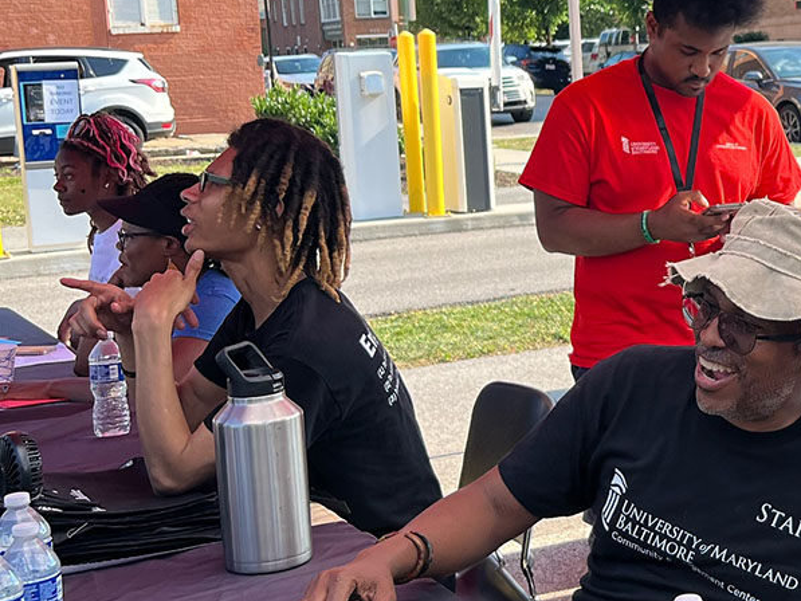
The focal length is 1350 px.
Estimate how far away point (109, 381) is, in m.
3.924
